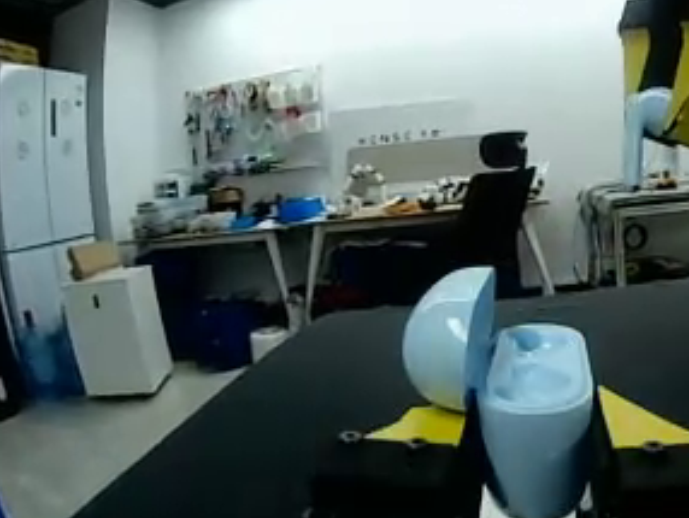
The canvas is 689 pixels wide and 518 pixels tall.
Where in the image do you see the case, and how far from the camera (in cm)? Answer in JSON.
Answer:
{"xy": [538, 427], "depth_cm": 8.4}

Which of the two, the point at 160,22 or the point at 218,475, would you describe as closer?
the point at 218,475

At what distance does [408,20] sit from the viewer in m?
3.017

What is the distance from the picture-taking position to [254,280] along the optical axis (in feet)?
11.398

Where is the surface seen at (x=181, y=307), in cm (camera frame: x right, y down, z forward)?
(-105.9, 31.3, 312.9)

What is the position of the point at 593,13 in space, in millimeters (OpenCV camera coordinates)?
(1445, -1529, 2582)

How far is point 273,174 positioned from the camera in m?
3.444

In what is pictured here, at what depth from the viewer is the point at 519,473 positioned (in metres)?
0.087

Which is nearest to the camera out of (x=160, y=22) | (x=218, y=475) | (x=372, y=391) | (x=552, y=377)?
(x=552, y=377)

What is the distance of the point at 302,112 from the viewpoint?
3311mm

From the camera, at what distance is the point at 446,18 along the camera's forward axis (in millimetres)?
2926

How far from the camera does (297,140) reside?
335.2 centimetres

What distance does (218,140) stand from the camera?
3595mm

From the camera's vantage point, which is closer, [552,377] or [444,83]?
[552,377]

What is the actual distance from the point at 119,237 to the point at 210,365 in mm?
1182

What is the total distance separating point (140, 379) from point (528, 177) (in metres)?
2.209

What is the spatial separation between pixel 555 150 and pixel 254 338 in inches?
81.08

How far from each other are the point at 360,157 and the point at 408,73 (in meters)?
0.612
